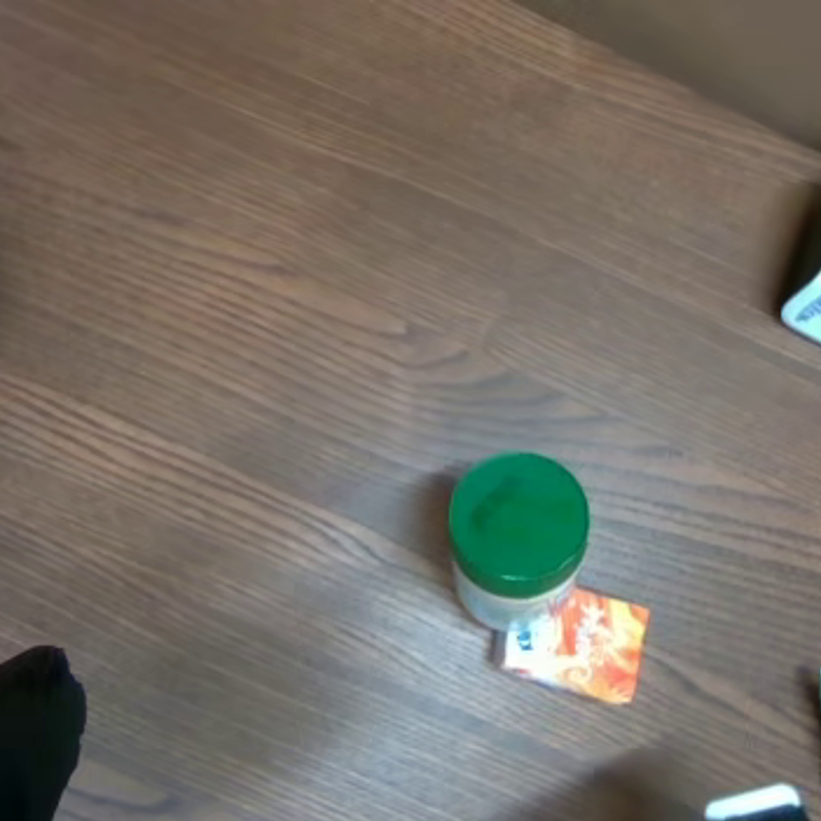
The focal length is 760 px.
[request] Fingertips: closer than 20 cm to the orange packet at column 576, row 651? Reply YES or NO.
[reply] NO
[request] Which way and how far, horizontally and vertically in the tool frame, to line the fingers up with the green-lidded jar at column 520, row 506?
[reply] 3.4 cm to the right; 11.9 cm down
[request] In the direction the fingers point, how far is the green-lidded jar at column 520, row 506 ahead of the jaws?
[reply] 23.1 cm
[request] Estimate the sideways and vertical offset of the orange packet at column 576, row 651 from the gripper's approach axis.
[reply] 6.9 cm to the right; 21.5 cm down
